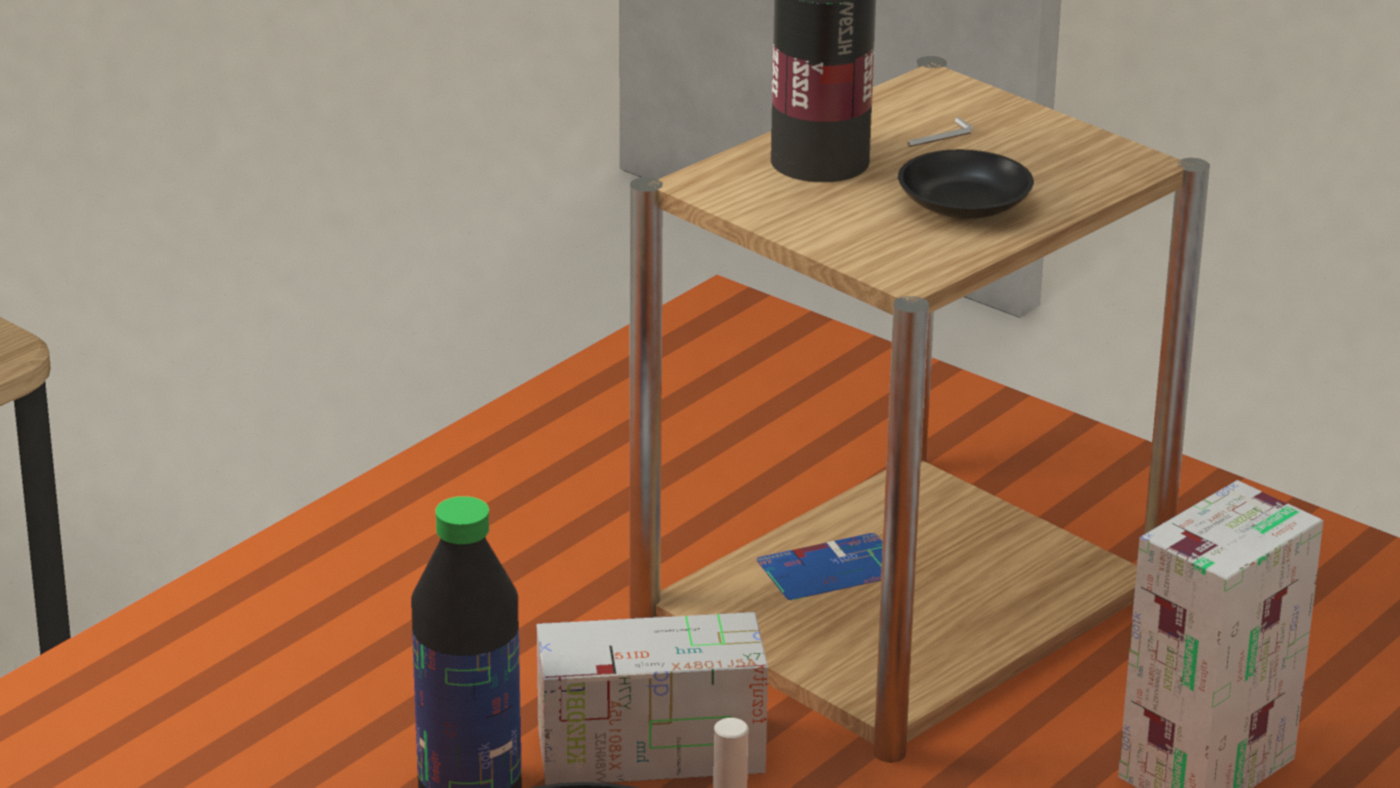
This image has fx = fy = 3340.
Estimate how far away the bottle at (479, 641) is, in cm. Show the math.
Physical span ~ 6.0 cm
Edges: (412, 643), (518, 641)
Span in the image = sqrt((518 - 412)**2 + (643 - 641)**2) = 106 px
Depth = focal length * physical span / span in the image = 3340 * 6.0 / 106 = 189.1 cm
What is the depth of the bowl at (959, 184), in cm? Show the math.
Physical span ~ 7.8 cm
Edges: (900, 184), (1033, 184)
Span in the image = 1033 - 900 = 133 px
Depth = focal length * physical span / span in the image = 3340 * 7.8 / 133 = 195.9 cm
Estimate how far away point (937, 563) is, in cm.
216.8
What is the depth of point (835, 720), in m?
2.033
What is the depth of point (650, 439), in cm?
205.9
